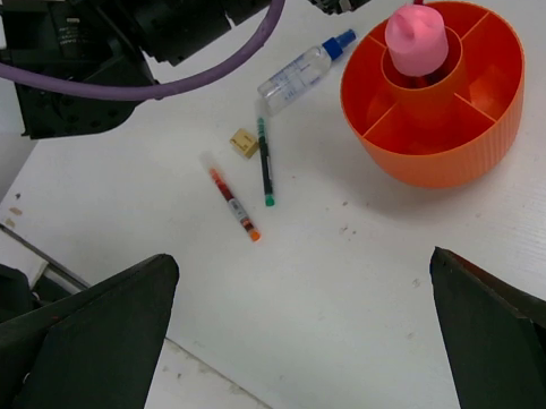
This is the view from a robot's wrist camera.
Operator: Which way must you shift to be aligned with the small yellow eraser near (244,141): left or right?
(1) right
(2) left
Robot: 2
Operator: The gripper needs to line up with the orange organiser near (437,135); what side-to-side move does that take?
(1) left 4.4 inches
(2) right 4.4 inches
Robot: 2
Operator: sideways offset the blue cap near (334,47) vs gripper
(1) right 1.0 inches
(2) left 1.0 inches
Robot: 1
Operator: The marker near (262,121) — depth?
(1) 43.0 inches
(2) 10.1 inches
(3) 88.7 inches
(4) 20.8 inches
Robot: 4
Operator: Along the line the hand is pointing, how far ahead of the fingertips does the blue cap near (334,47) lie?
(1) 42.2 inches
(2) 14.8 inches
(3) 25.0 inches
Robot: 2
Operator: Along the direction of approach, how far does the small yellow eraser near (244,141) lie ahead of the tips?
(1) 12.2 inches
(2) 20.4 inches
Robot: 1
